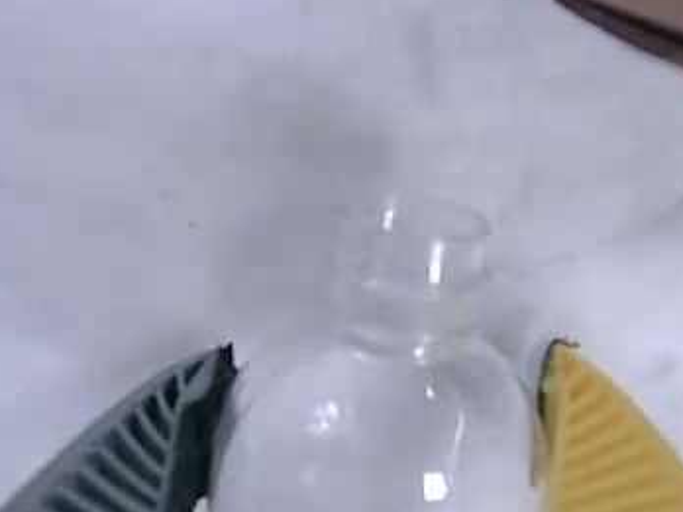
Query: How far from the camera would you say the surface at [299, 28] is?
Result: 113 mm
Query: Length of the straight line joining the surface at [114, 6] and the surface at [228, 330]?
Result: 47 mm
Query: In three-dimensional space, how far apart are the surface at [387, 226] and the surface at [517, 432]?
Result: 33 mm
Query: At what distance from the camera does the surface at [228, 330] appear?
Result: 128 mm
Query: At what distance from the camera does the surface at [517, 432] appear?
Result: 120 mm
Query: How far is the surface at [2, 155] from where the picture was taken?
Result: 118 mm
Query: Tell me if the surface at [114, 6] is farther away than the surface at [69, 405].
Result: nope
